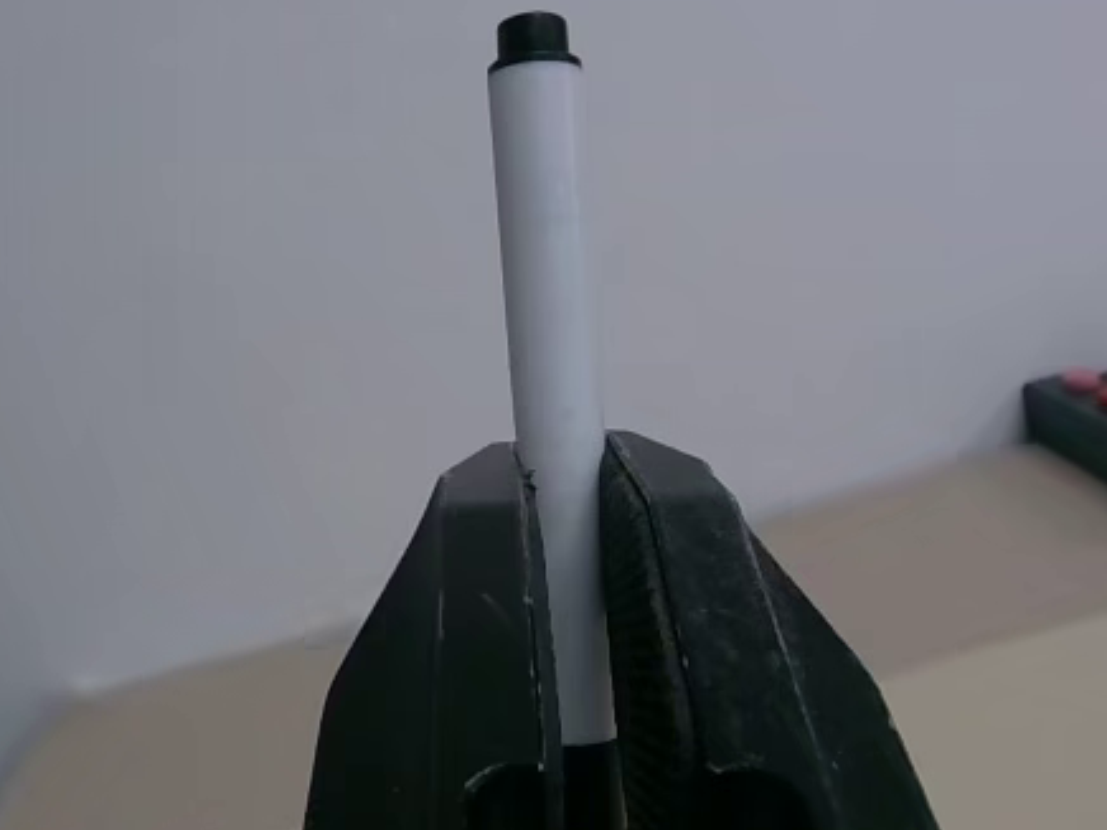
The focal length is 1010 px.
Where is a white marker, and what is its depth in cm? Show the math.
Location: (536, 72)
Edges: (530, 13), (577, 745)
Span in the image = √((577 − 530)² + (745 − 13)²) = 734 px
Actual span ≈ 6.7 cm
Depth = focal length × actual span ÷ span in the image = 1010 × 6.7 ÷ 734 = 9.2 cm
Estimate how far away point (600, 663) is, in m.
0.087
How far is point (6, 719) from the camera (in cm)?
62.8
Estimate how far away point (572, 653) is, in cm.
8.7
